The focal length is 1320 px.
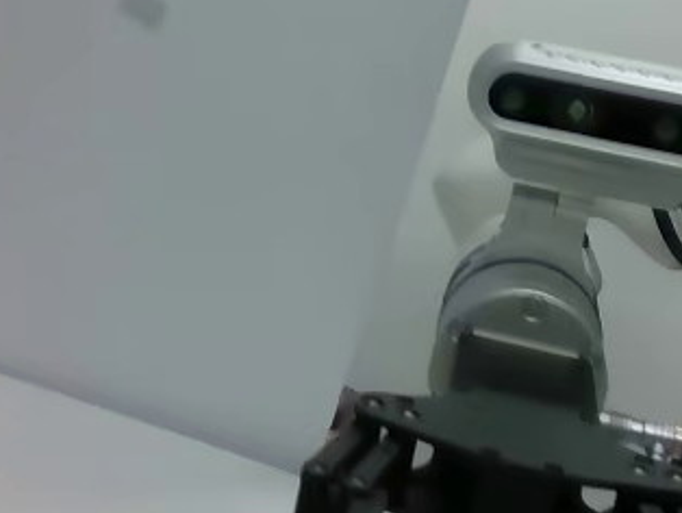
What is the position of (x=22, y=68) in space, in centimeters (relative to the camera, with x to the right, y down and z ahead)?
(-22.1, -13.1, 90.9)

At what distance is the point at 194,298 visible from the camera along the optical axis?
912 mm

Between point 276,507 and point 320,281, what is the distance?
0.538 ft

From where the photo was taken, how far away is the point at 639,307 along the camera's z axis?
206.7 cm

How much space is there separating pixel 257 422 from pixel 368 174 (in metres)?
0.19

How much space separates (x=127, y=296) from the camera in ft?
3.00

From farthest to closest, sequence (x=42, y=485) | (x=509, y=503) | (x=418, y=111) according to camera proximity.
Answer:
(x=418, y=111), (x=42, y=485), (x=509, y=503)

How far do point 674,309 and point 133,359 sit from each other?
1317mm

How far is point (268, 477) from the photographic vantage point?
2.875 ft

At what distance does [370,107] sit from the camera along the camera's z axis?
0.89m

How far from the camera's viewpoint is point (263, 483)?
0.86 meters

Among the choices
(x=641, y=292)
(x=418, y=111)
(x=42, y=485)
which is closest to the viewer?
(x=42, y=485)

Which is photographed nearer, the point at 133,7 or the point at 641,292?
the point at 133,7

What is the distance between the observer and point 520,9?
1.88 m

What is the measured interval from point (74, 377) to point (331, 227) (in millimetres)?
208

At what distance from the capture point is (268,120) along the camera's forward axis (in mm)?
898

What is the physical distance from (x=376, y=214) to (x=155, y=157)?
15.8 centimetres

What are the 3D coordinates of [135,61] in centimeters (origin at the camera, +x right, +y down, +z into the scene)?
(-14.1, -13.4, 90.2)

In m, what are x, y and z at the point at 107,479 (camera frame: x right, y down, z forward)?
(-0.136, 0.130, 0.773)

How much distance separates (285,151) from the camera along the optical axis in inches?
35.42

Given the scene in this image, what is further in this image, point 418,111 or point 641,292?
point 641,292

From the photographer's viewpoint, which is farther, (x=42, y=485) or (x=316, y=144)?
(x=316, y=144)
